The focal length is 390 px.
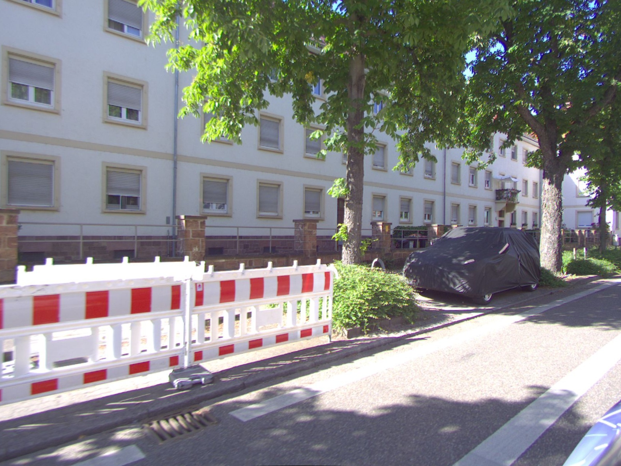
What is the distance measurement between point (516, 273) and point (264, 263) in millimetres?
6143

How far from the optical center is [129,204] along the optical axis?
45.3 ft

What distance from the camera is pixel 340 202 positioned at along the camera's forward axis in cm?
2209

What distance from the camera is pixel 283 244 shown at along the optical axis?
18.2m

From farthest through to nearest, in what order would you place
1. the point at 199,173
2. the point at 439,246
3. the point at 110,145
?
the point at 199,173 > the point at 110,145 > the point at 439,246

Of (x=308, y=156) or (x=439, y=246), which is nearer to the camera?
(x=439, y=246)

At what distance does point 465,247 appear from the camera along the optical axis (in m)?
8.92

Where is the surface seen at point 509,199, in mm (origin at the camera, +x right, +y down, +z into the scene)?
(16709, -2737, 32823)

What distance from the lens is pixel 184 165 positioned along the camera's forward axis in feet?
49.2

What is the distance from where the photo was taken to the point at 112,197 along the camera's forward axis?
44.2 ft

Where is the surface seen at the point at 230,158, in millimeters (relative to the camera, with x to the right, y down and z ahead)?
(-3425, -3041, 16293)

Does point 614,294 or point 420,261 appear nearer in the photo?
point 420,261

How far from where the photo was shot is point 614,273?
48.2ft

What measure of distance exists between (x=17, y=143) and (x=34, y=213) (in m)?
2.07

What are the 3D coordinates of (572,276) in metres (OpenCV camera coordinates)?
(8.21, 1.31, 12.30)

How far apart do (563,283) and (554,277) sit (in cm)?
31

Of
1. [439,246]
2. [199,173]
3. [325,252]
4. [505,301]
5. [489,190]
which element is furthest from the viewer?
[489,190]

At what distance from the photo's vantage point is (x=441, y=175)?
27.5 m

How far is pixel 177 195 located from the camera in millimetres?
14796

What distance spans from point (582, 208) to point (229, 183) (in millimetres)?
37146

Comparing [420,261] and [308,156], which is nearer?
[420,261]

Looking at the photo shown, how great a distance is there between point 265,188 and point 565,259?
1196cm

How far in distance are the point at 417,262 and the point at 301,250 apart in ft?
11.9
